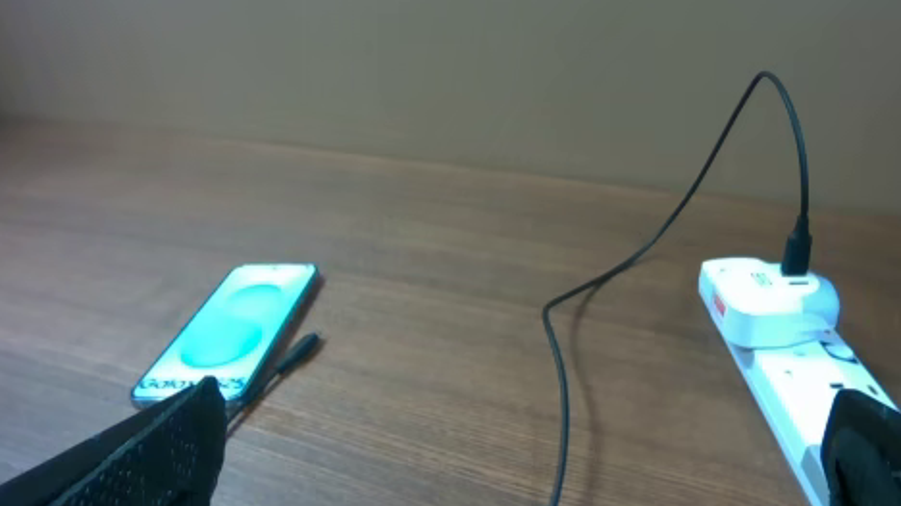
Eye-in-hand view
Prompt: If the arm carries something sideways from the white adapter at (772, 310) to the phone, which direction does it move across the picture, right or left?
Response: left

Prompt: If a divider is placed between the white adapter and the phone, on which side of it in the image does the phone end up, right or left?
Response: left

